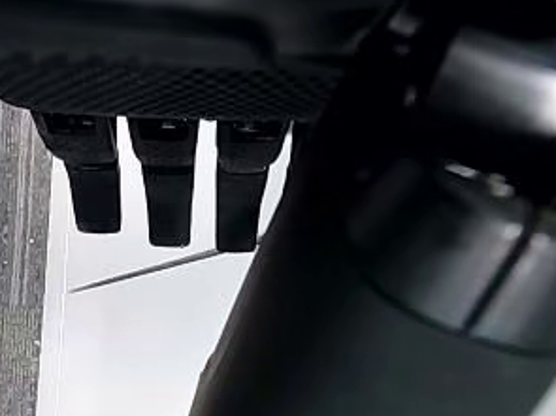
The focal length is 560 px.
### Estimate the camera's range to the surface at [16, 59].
Roughly 6.7 centimetres

